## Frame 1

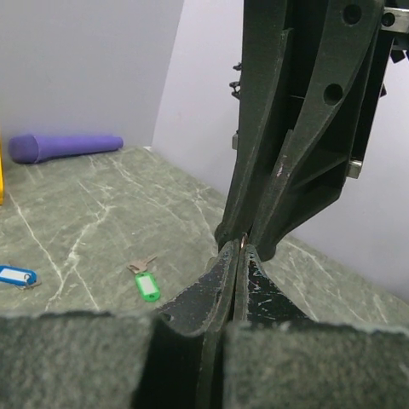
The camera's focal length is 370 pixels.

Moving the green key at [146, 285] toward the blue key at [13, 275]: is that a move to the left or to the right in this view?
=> left
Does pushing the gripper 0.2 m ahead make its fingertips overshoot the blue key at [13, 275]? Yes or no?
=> yes
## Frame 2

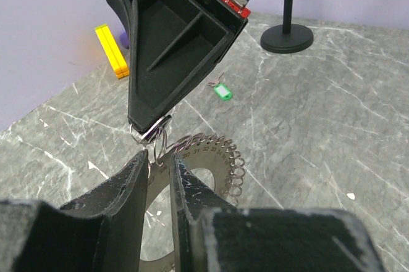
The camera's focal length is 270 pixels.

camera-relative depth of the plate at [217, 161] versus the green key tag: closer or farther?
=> closer
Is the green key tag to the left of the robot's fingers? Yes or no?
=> no
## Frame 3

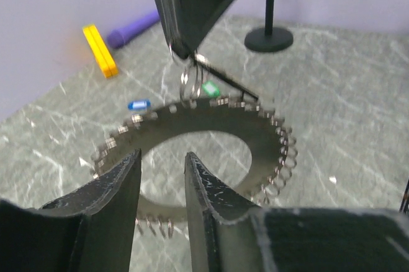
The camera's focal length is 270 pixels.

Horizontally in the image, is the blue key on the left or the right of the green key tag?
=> left
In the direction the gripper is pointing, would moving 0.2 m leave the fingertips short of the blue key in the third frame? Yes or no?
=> yes
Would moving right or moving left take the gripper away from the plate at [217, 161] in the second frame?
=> left
